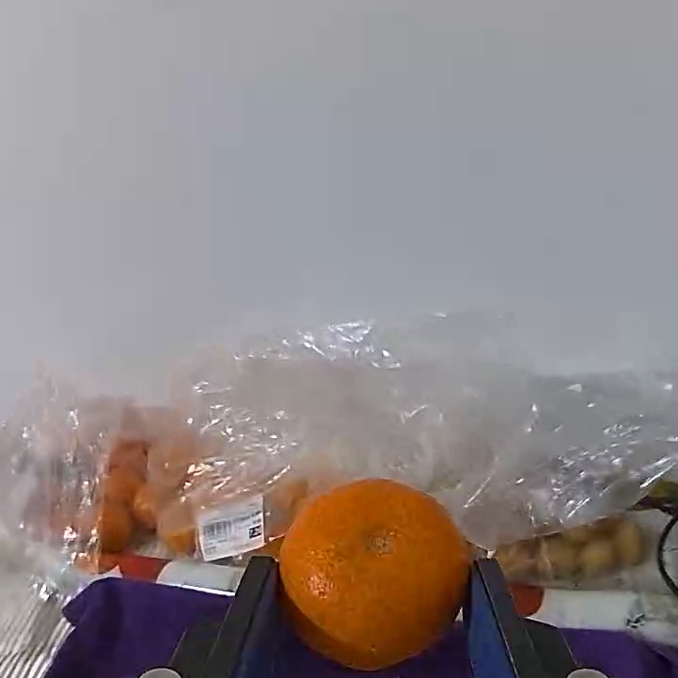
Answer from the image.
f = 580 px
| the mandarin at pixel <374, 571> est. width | 3.8 cm |
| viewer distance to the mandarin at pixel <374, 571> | 10.6 cm |
